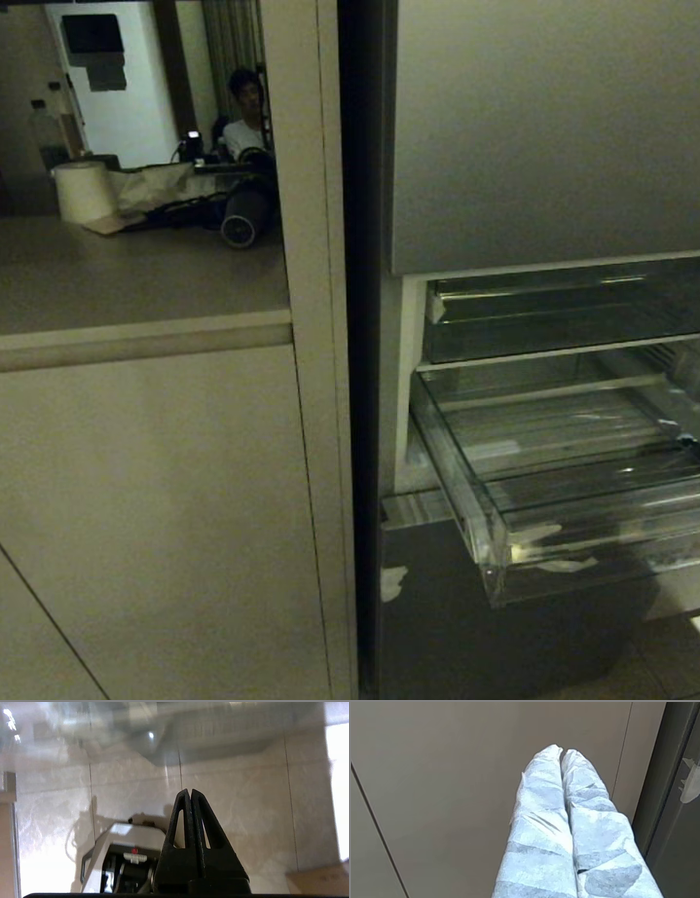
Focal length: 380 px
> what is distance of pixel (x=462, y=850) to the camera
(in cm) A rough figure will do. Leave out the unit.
79
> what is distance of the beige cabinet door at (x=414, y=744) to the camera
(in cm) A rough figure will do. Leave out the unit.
57
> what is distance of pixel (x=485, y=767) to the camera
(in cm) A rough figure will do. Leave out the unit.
64
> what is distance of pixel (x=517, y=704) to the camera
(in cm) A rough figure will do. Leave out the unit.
57
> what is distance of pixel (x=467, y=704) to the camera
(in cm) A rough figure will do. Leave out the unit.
55
